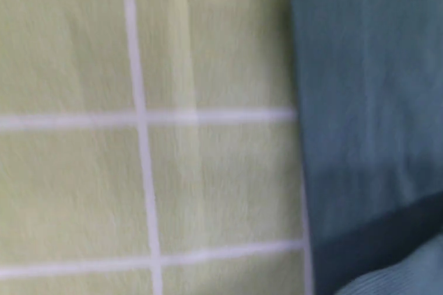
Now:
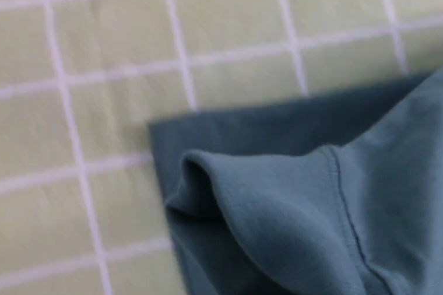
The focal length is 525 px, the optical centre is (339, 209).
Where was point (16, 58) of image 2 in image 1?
out of view
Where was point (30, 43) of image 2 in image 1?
out of view
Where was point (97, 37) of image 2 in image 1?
out of view
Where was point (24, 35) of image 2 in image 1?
out of view
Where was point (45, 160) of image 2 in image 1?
out of view
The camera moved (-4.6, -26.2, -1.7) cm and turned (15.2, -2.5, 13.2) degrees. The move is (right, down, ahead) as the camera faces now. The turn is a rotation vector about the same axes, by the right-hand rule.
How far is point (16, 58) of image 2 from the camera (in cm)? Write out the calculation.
In image 1: out of view, so can't triangulate
Depth by eye ≈ 21.8 cm
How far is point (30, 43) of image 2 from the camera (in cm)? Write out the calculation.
In image 1: out of view, so can't triangulate
Depth by eye ≈ 22.0 cm
